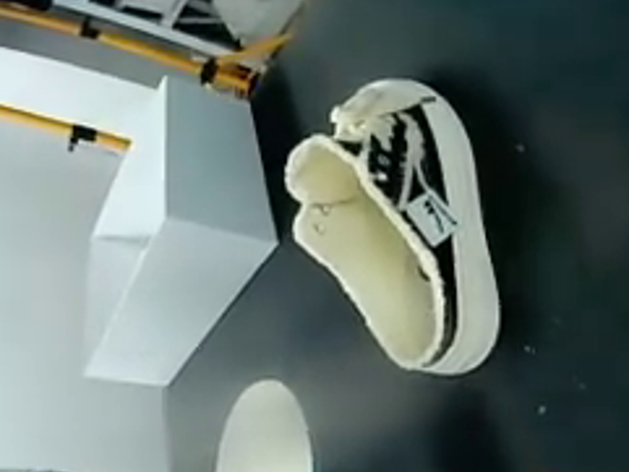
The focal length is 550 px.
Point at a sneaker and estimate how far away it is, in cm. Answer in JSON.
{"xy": [384, 189], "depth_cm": 34.5}
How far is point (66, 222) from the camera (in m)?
1.785
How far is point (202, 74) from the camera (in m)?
2.185
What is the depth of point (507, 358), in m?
0.349
